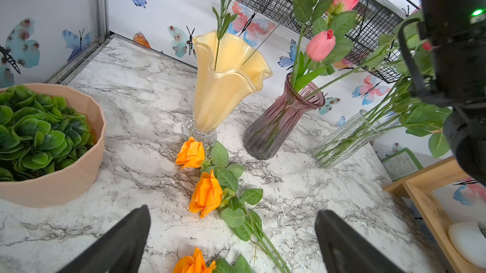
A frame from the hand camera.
If a scanner read the photo column by column starting from the left, which would it reach first: the purple vase located at x=269, y=130 or the potted succulent located at x=40, y=143?
Answer:
The potted succulent.
Suppose a sheet of paper hides the photo's right half. Would most of the potted succulent located at x=40, y=143 be hidden?
Answer:
No.
Would an arrow drawn from the gripper pointing away from the purple vase located at x=269, y=130 aim to the left or right?
Answer:
Left.
